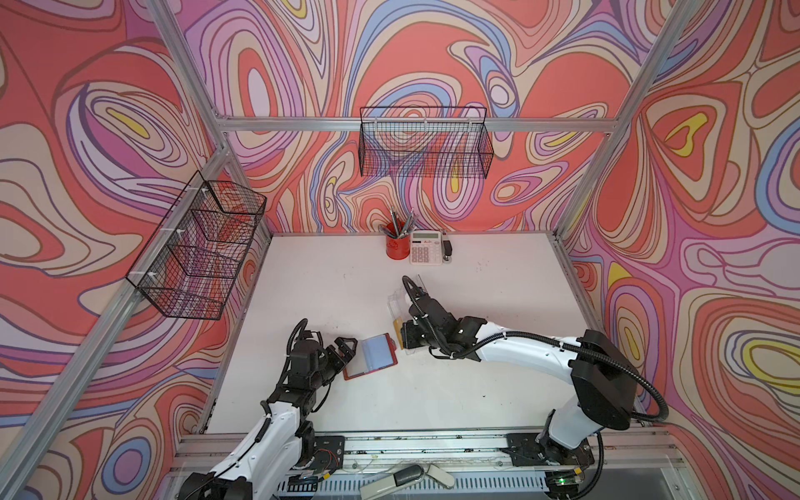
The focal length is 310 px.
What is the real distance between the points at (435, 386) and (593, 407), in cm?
45.5
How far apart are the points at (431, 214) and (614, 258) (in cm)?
64.2
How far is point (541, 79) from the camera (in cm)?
86.1
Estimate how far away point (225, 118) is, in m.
0.896
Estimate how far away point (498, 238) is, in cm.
124.2
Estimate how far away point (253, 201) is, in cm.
88.4
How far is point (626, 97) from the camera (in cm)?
88.0
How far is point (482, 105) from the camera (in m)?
0.925
